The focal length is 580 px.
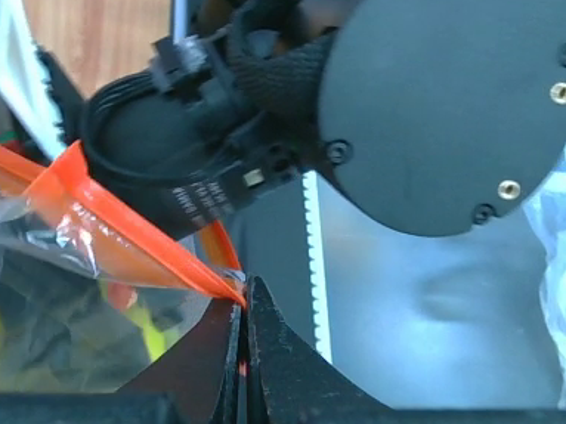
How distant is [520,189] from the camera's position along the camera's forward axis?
4.68 inches

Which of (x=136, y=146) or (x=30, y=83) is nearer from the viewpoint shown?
(x=30, y=83)

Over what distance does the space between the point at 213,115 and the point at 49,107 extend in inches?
1.81

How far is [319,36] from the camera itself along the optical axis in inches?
4.49

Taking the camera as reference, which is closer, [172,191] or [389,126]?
[389,126]

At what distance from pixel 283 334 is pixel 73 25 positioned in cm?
43.8

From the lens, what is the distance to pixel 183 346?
97 mm

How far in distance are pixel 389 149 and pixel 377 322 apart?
0.393m

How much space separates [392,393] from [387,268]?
10.7 cm

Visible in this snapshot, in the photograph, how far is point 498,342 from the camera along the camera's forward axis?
1.757 feet

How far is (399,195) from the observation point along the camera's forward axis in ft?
0.376

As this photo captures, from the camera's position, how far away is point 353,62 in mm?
105

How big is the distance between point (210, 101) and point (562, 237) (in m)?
0.465

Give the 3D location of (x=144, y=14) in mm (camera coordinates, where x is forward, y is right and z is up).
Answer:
(504, -123, 175)

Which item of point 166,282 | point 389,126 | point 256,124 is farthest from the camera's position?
point 256,124

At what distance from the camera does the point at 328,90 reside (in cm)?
10.6

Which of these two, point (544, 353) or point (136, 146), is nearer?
point (136, 146)

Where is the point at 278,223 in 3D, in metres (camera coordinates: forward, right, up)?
(0.477, -0.004, -0.010)

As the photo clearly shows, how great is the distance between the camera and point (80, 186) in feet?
0.432

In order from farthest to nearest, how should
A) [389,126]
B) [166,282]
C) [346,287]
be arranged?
1. [346,287]
2. [166,282]
3. [389,126]

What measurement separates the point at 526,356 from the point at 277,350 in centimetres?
51.3

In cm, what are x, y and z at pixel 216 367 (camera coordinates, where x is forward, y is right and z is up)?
(8.8, -1.0, -2.4)

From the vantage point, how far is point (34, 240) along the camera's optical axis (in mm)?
138
